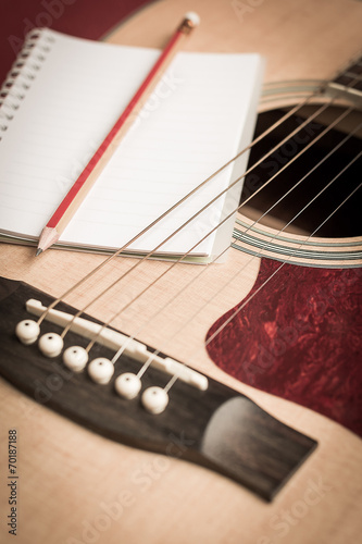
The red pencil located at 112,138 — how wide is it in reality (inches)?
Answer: 0.3 inches
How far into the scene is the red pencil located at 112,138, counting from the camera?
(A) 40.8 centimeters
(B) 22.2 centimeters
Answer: (A) 40.8 centimeters
